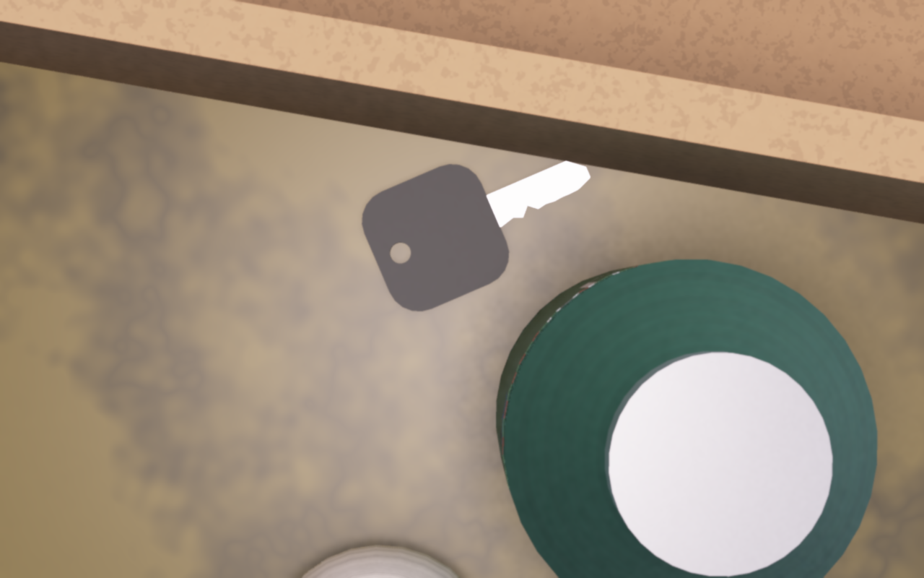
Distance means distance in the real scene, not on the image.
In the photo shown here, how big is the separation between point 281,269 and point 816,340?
157mm

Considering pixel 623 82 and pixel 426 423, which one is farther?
pixel 426 423

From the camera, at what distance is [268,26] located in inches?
18.13

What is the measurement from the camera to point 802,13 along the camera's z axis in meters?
0.577

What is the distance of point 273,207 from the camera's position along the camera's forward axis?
1.904 feet

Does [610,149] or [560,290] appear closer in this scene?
[610,149]

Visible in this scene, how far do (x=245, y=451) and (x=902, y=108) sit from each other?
142 mm

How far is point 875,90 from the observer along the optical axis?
0.577 m

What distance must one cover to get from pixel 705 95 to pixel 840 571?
15.0 cm

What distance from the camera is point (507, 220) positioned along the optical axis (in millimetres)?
578

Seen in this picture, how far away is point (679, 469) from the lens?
16.00 inches

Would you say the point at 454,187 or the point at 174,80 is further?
the point at 454,187

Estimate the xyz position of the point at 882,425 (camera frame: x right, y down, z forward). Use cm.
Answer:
(8.1, 2.6, 58.0)

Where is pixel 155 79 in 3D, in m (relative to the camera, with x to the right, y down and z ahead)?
(-0.055, -0.038, 0.548)

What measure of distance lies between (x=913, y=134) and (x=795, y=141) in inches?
0.71

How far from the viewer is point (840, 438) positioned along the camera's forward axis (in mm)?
442

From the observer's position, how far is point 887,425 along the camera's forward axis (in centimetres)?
58.0

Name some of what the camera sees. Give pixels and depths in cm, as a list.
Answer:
- key (452,229): 57.7 cm
